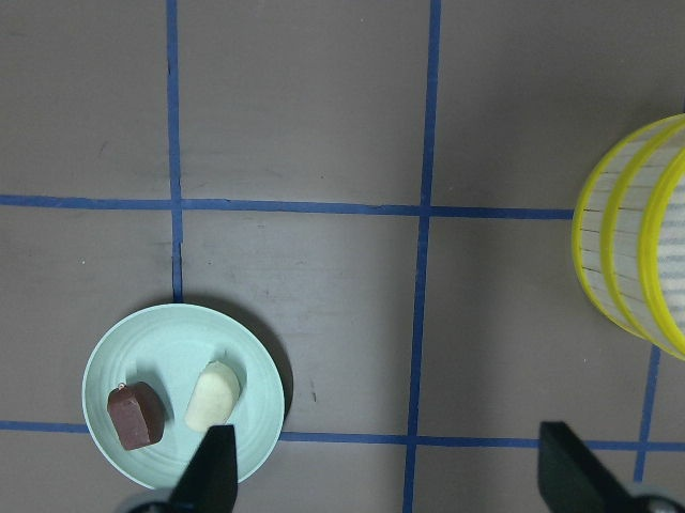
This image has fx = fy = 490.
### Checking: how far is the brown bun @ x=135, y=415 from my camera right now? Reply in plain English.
It's 18.3in away.

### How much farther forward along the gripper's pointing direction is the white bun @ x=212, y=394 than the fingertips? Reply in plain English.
Around 11.7in forward.

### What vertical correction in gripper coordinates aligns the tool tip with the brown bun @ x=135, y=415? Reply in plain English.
The gripper should go 4.8in down.

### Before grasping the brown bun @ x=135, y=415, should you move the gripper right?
No.

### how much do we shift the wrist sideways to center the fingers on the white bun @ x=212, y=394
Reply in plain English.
Should be 5.4in left.

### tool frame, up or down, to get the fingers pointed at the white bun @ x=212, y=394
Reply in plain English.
It's down in the gripper's frame.

